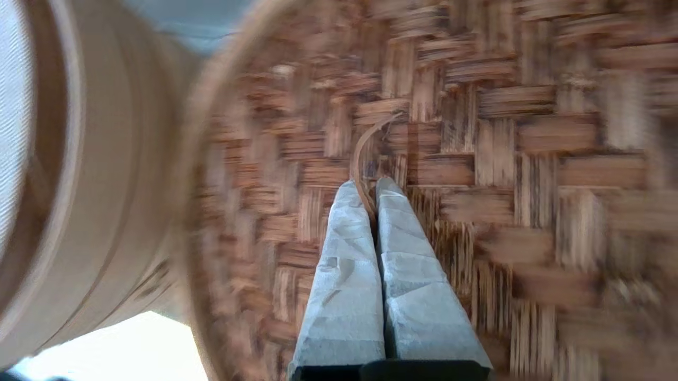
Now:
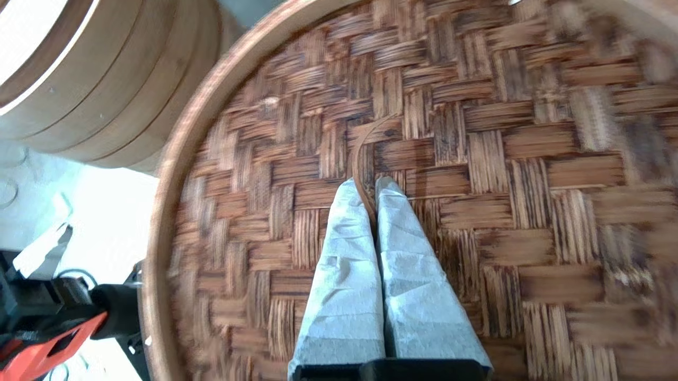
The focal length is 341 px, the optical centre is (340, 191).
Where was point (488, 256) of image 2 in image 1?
moved
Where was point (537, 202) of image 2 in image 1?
moved
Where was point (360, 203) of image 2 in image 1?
moved
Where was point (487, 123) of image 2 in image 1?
moved
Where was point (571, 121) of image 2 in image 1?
moved
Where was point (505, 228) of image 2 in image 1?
moved
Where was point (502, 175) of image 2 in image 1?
moved
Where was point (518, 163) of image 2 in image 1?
moved
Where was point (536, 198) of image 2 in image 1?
moved
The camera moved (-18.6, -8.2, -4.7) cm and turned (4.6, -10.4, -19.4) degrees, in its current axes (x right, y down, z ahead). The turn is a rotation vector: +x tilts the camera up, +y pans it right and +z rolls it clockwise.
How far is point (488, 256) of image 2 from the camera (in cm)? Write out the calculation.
In image 1: it moved, so can't triangulate
Estimated depth: about 11.9 cm
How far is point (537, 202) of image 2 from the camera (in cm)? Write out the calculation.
In image 1: it moved, so can't triangulate
Estimated depth: about 11.6 cm
